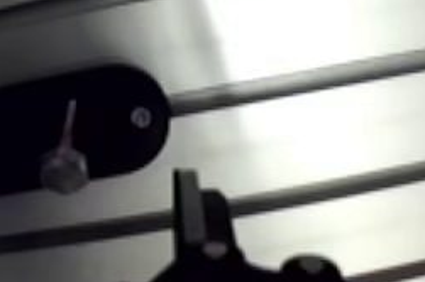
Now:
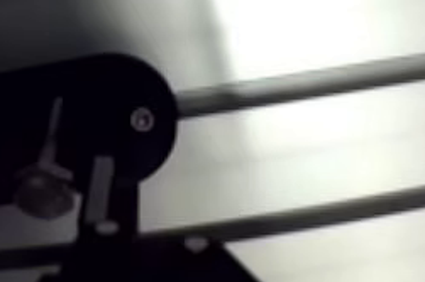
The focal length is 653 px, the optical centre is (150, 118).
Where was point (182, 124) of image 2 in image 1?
[174, 120]
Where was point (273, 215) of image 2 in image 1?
[257, 197]
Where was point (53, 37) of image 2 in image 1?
[71, 52]
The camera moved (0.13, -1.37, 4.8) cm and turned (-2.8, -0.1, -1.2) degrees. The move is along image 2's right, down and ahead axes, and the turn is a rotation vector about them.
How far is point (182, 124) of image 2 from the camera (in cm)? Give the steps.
Match in image 1: (174, 120)
Lens distortion: small
With the camera's turn undone = (174, 120) rotated by (2.8, 0.1, 1.2) degrees = (175, 89)
Shift in y = 89 - 124 = -35 px
Pixels from centre = 89 - 118 = -29 px
Depth = (focal length * move down - pixels from centre * move ahead) / shift = (653 * (-1.37) - (-29) * 4.8) / (-35) = (-894.61 - (-139.2)) / (-35) = -755.41 / (-35) = 21.6 cm
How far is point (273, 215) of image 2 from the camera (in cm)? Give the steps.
Match in image 1: (257, 197)
Lens distortion: small
With the camera's turn undone = (257, 197) rotated by (2.8, 0.1, 1.2) degrees = (256, 167)
Shift in y = 167 - 215 = -48 px
Pixels from centre = 167 - 118 = 49 px
Depth = (focal length * move down - pixels from centre * move ahead) / shift = (653 * (-1.37) - 49 * 4.8) / (-48) = (-894.61 - 235.2) / (-48) = -1129.81 / (-48) = 23.5 cm
